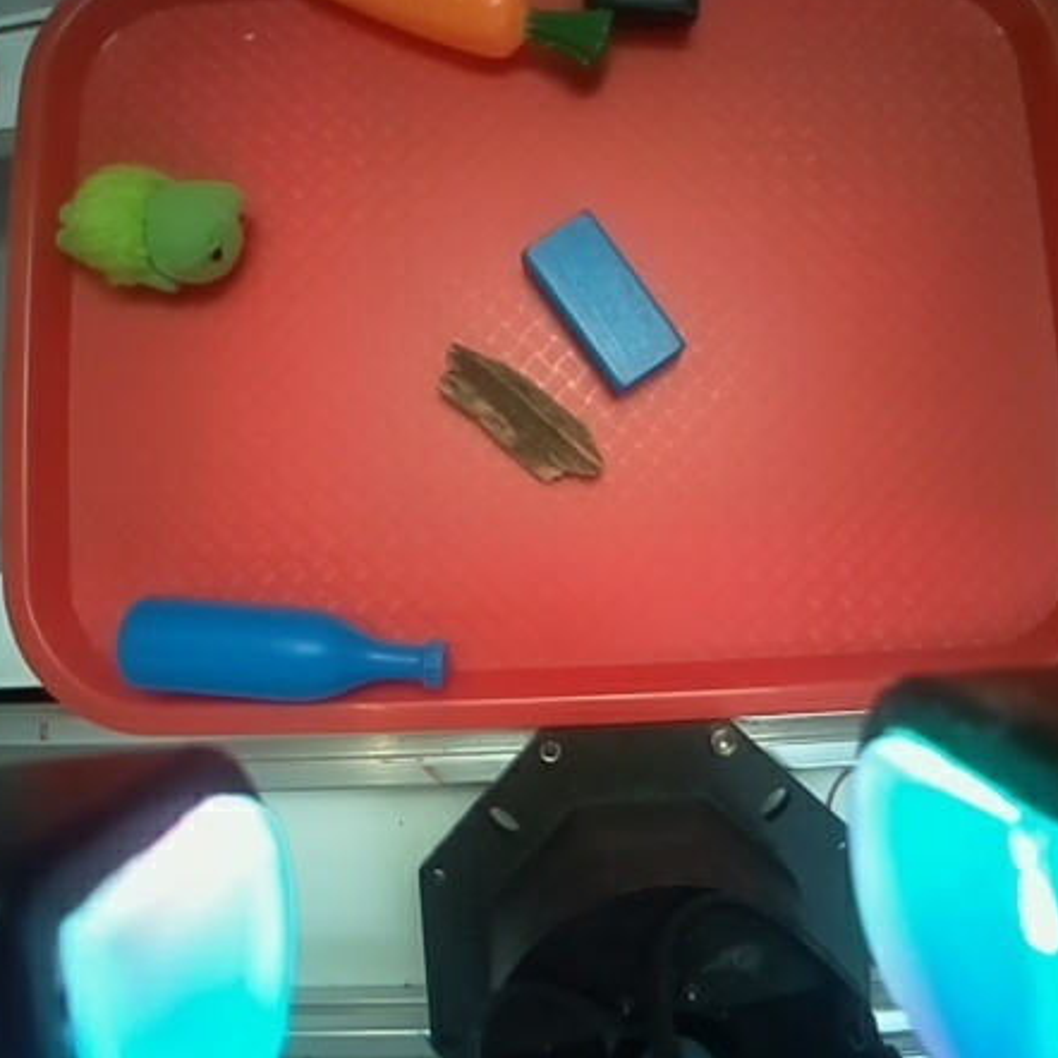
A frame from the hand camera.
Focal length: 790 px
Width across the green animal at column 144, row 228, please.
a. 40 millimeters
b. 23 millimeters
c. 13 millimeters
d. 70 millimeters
a

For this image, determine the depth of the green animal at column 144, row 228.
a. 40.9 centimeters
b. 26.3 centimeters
b

